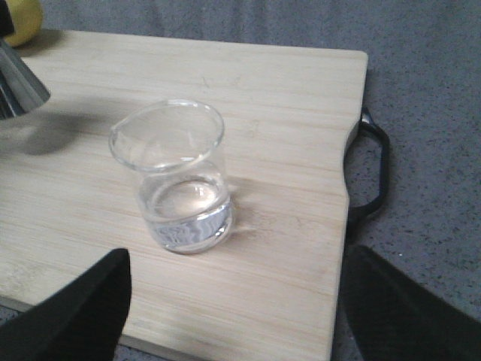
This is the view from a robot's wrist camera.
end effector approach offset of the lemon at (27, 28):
28.3 centimeters
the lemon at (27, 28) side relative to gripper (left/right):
left
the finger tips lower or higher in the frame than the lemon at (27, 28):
lower
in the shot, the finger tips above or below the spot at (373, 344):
above
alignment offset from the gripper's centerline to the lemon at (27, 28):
left by 20.2 centimeters / up by 7.5 centimeters
